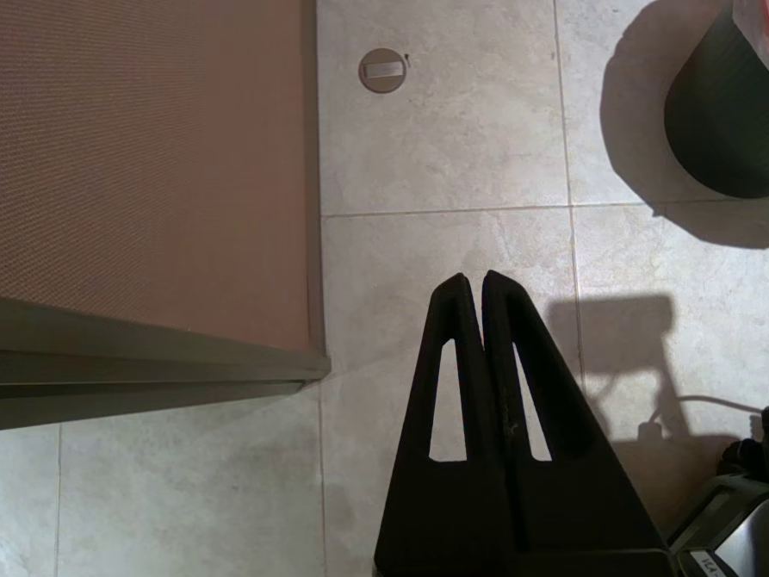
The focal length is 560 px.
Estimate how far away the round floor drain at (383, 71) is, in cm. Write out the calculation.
True size ≈ 5.9 cm
Edge pixels: (359, 71), (406, 71)
Size in pixels = 406 − 359 = 47 px
Depth = focal length × true size ÷ size in pixels = 560 × 5.9 ÷ 47 = 70.3 cm
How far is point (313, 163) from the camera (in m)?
0.661
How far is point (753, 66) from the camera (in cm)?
48.8
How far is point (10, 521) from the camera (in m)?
0.665
